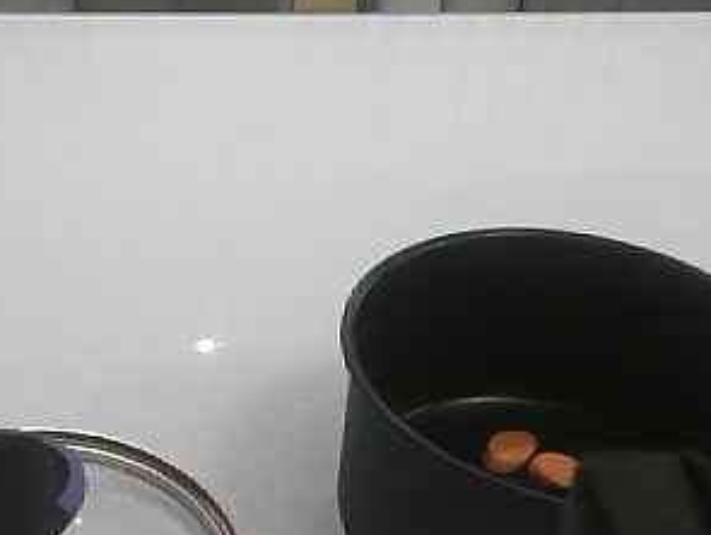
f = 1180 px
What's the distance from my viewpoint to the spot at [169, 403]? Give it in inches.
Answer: about 20.0 inches
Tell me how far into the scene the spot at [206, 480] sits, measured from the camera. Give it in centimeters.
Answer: about 47.0 centimeters
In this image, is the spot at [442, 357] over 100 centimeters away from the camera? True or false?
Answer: false
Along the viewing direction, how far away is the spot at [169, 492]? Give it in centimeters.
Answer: about 46.0 centimeters
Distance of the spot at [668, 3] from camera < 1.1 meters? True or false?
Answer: false
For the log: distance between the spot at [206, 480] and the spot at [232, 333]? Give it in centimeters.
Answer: about 10.2 centimeters
